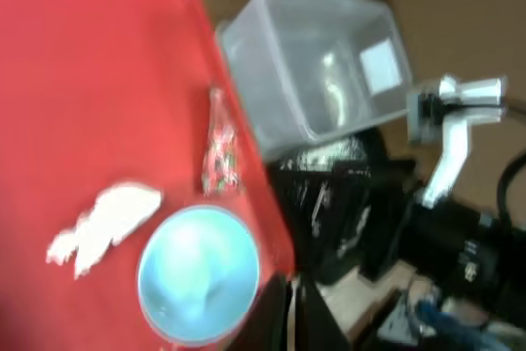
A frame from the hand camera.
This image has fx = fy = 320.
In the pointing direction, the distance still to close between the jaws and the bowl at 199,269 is 183 millimetres.
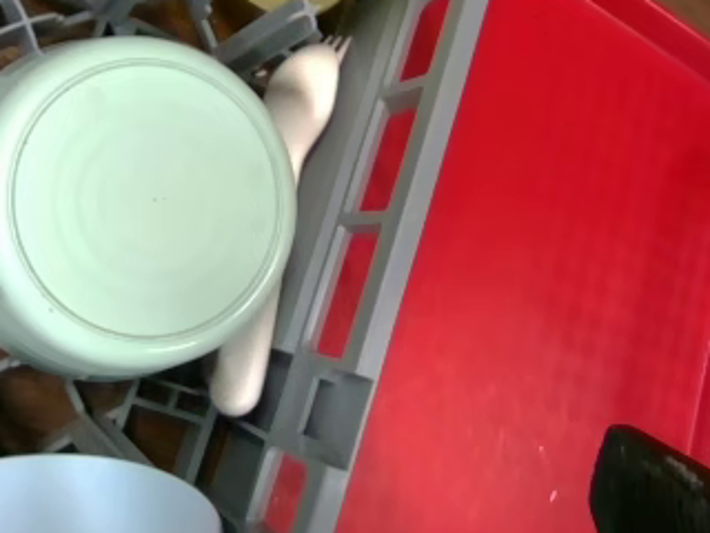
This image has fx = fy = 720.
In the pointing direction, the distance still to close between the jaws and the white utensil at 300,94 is 216 millimetres.
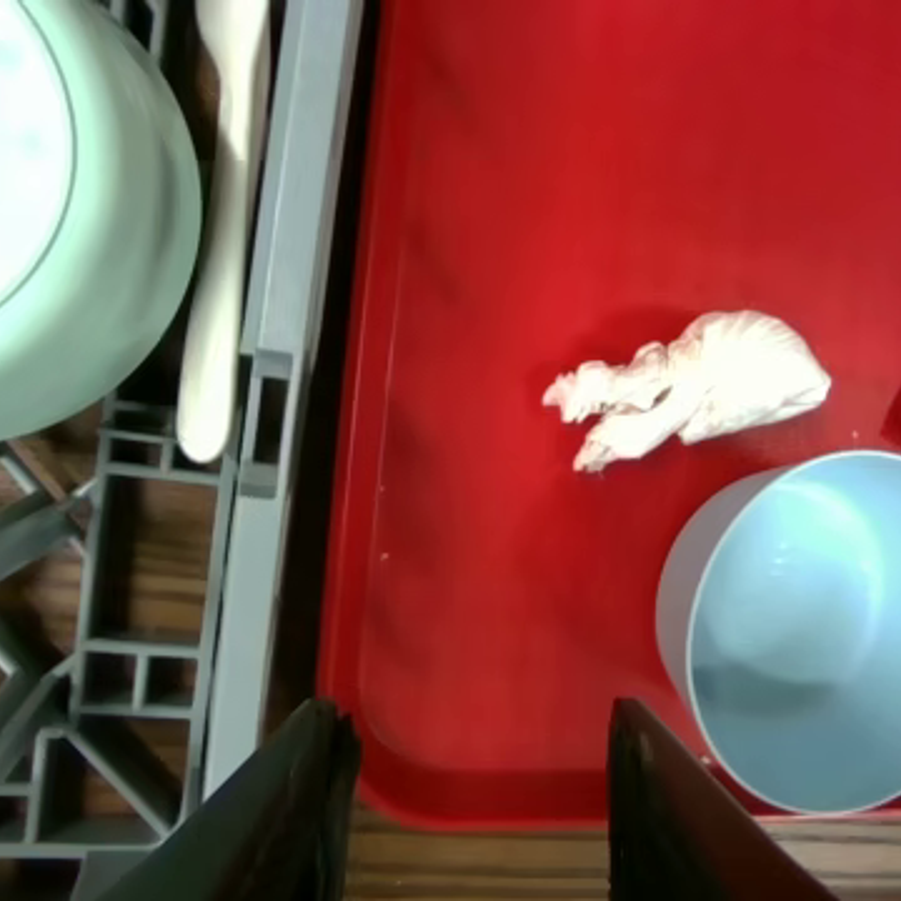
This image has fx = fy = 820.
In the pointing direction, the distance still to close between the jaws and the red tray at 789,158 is 239 millimetres.
